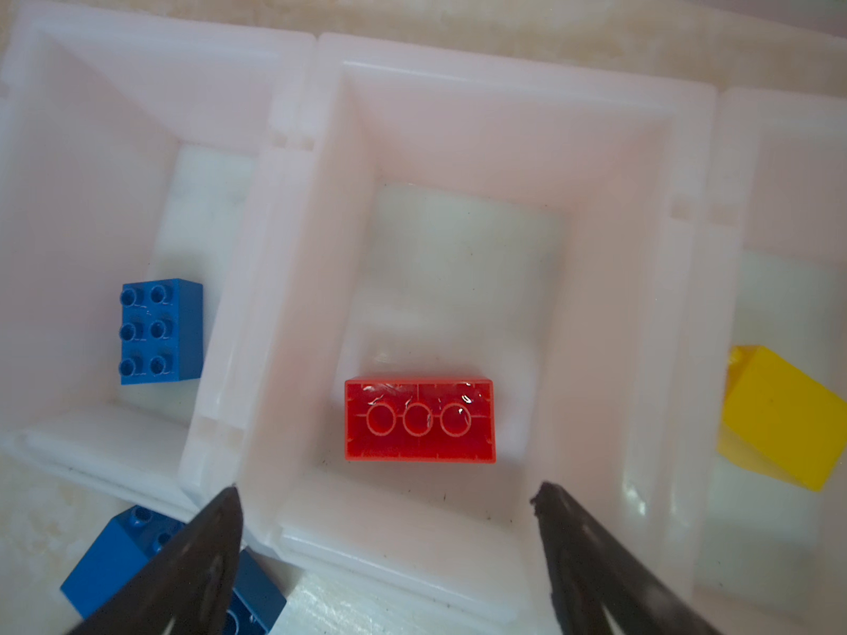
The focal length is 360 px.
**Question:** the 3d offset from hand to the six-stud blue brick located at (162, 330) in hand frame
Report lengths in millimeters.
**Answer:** 110 mm to the left, then 2 mm up, then 87 mm forward

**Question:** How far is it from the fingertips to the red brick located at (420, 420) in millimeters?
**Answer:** ~60 mm

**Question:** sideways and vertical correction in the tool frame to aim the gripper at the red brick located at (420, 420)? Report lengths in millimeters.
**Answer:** 14 mm to the right, then 20 mm down

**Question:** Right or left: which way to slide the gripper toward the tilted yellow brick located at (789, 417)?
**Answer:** Right

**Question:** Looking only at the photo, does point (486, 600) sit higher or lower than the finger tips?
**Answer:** Lower

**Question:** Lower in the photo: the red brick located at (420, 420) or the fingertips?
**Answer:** The fingertips

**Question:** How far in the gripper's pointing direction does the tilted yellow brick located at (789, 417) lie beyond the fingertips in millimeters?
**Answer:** ~37 mm

